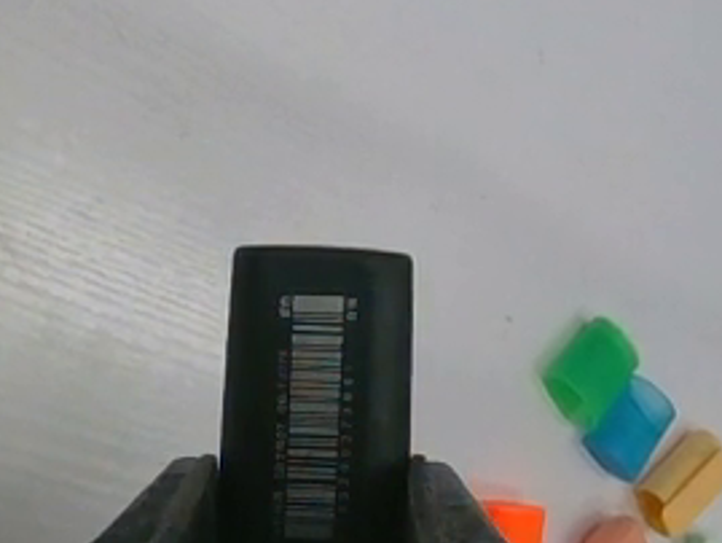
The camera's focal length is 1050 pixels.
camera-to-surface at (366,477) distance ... 13.7cm
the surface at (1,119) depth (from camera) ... 25.1cm
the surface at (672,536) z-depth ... 37.7cm
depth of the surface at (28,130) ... 25.5cm
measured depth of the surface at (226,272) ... 28.6cm
